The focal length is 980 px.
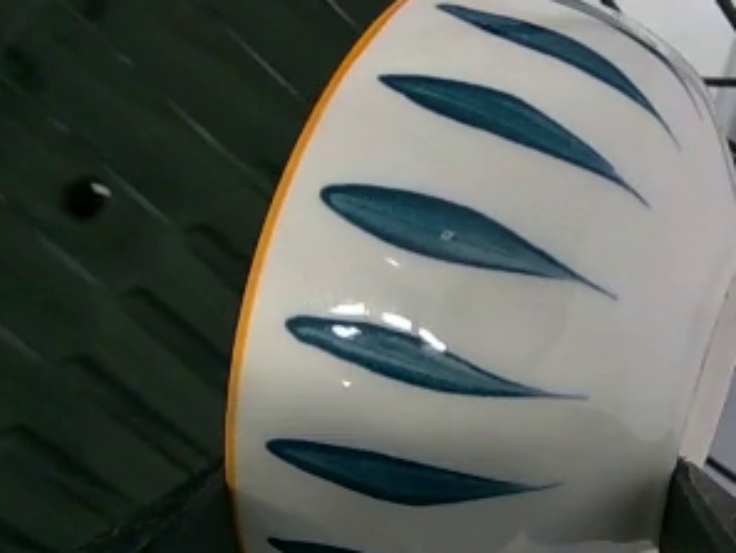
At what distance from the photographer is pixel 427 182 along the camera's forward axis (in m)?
0.117

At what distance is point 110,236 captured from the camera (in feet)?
1.064

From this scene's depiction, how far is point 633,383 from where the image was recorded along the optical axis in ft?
0.390

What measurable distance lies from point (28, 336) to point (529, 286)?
0.801ft

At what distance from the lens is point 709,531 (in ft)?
0.341

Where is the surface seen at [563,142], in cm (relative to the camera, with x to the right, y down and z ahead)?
(2.4, -1.6, 11.9)

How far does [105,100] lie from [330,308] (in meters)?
0.217

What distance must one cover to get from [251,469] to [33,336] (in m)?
0.218

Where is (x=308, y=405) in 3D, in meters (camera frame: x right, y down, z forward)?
(-0.007, 0.016, 0.119)

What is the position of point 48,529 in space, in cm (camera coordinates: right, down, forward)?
(-10.7, 8.6, 33.7)

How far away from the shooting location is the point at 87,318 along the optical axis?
328 millimetres

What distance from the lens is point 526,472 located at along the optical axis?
0.119 m

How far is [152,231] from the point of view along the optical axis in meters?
0.327

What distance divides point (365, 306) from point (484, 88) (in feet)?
0.102

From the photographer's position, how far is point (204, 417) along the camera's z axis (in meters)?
0.344

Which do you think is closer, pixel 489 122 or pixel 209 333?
pixel 489 122

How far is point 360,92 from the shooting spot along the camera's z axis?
0.403 feet

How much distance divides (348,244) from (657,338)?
0.133ft

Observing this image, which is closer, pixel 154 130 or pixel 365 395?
pixel 365 395
